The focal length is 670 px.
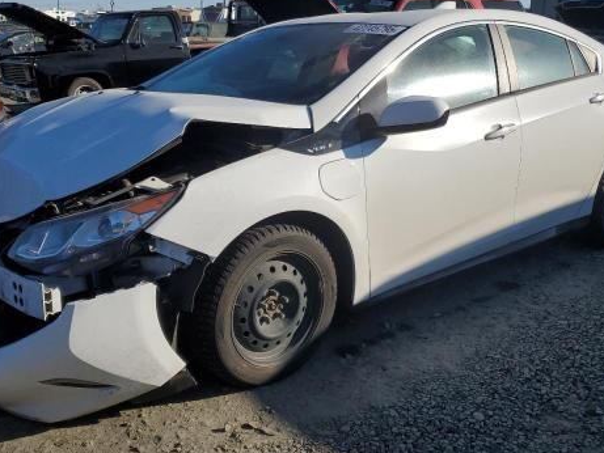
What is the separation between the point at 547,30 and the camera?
13.6 ft

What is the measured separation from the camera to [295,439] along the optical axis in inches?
105

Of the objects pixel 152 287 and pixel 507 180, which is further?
pixel 507 180

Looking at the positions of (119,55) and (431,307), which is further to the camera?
(119,55)

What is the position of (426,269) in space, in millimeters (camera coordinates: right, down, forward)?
(638, 218, 3456)

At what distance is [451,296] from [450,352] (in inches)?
28.0

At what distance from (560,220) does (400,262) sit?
4.85 feet

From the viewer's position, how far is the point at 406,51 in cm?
333

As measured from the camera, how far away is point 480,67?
3667mm

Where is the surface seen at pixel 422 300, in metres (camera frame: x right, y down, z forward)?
(0.71, 0.44, 3.97)

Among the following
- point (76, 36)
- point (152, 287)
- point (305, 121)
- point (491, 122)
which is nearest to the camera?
point (152, 287)

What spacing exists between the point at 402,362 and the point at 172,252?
4.48ft

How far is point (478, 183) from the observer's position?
355cm

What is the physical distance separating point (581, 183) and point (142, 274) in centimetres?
298

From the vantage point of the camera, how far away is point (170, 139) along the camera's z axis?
8.75 ft

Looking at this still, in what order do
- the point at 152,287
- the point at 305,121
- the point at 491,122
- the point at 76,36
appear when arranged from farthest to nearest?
1. the point at 76,36
2. the point at 491,122
3. the point at 305,121
4. the point at 152,287

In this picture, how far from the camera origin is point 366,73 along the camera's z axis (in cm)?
317

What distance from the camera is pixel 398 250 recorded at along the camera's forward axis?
328 centimetres

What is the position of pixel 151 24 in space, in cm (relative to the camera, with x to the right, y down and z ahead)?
(-250, -336, 1099)

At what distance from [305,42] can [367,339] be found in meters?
1.64

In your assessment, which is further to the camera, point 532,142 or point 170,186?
point 532,142

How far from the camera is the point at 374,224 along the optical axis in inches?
123

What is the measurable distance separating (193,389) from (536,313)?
6.60 feet
